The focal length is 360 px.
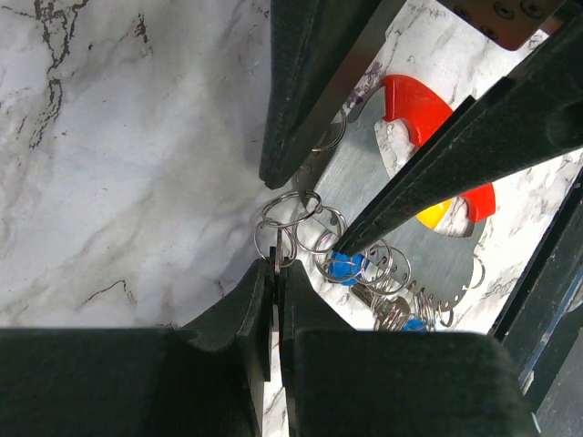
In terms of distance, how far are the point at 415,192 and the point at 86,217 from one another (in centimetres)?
10.2

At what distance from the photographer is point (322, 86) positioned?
0.095 metres

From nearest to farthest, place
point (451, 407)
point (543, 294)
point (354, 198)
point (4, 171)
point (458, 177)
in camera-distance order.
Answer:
point (451, 407), point (458, 177), point (4, 171), point (354, 198), point (543, 294)

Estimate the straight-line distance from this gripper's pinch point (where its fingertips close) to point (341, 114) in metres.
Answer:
0.071

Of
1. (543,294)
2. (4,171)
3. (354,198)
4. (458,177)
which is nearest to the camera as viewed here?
(458,177)

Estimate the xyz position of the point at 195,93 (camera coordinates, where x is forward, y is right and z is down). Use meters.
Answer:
(0.123, -0.034, -0.045)

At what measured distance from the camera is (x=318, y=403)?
1.15 inches

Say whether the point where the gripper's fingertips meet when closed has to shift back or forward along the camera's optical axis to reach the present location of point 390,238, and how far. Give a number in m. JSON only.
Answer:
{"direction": "forward", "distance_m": 0.032}

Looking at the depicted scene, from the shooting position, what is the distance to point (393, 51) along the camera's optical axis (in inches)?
6.26

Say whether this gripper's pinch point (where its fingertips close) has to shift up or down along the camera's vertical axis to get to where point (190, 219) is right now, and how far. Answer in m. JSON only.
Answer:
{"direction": "up", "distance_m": 0.020}

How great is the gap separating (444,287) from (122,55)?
0.642 ft

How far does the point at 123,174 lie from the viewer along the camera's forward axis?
118 mm

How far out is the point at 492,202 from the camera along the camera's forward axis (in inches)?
8.51

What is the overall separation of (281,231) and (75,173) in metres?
0.077

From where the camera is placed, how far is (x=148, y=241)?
12.7 centimetres

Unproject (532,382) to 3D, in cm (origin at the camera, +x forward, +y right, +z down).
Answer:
(32.5, 21.9, 14.8)

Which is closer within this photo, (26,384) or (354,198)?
(26,384)

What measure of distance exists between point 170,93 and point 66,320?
0.085m

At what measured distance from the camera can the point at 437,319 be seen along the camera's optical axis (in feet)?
0.725

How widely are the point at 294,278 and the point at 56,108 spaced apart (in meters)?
0.088

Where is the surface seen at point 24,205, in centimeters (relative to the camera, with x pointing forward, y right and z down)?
(10.6, -8.2, -0.5)

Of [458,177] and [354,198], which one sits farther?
[354,198]

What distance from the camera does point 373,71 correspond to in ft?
0.513

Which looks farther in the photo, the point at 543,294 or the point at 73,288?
the point at 543,294

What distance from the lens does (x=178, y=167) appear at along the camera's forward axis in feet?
0.414

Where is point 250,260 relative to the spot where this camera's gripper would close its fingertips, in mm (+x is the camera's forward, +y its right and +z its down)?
(1, -12, -3)

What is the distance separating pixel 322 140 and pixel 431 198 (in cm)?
7.5
